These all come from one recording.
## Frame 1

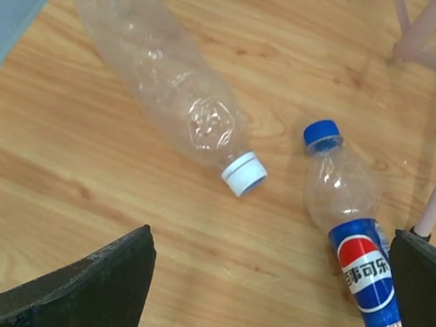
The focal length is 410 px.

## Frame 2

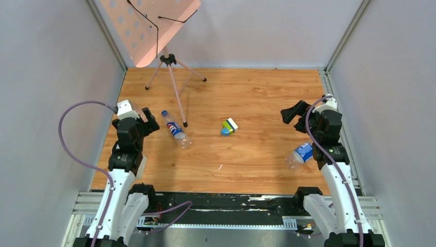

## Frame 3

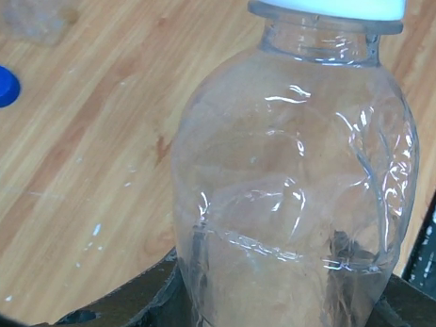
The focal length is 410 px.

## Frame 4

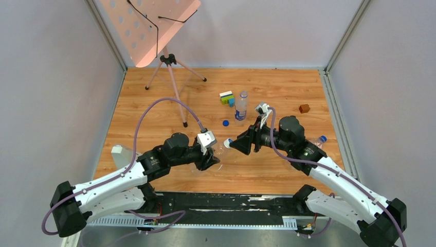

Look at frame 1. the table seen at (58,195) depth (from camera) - 0.333 meters
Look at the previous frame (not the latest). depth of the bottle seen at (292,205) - 0.076 meters
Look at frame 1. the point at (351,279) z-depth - 0.271 meters
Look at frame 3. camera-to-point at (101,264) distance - 0.291 meters
